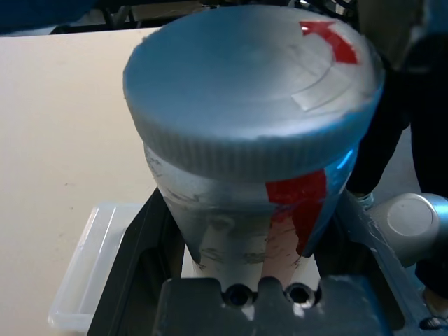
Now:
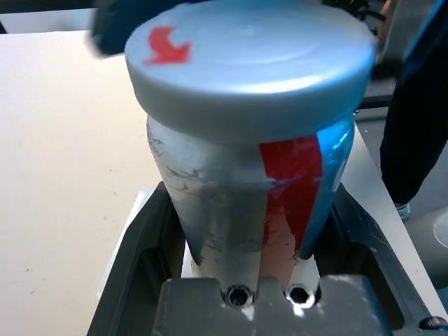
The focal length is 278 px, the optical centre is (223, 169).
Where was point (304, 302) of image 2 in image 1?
on the gripper
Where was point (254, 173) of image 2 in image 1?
moved
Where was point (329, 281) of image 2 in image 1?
on the gripper
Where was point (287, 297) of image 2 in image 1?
on the gripper
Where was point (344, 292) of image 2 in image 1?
on the gripper
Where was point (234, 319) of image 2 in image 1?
on the gripper
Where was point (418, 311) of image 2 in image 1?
on the gripper
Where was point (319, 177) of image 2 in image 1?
on the gripper
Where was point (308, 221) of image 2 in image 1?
on the gripper
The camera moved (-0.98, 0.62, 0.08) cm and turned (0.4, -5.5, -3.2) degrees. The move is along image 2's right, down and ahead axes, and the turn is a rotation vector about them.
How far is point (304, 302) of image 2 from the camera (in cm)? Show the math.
Same point in image 1: it moves with the camera, so can't triangulate
Depth by eye ≈ 6.8 cm
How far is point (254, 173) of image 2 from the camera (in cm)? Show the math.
Same point in image 1: it moved, so can't triangulate
Depth by eye ≈ 6.5 cm
